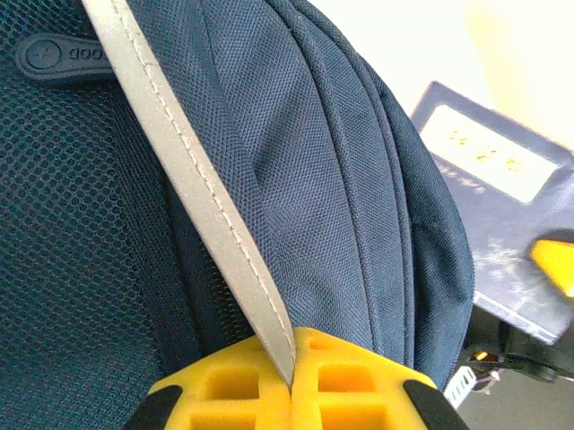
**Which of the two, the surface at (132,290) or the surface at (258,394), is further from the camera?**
surface at (132,290)

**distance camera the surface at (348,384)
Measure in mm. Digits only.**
72

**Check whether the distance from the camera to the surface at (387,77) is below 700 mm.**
yep

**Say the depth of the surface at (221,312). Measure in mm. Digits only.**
88

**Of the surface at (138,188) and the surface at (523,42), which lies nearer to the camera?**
surface at (138,188)

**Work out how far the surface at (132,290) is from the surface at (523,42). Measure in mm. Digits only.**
693

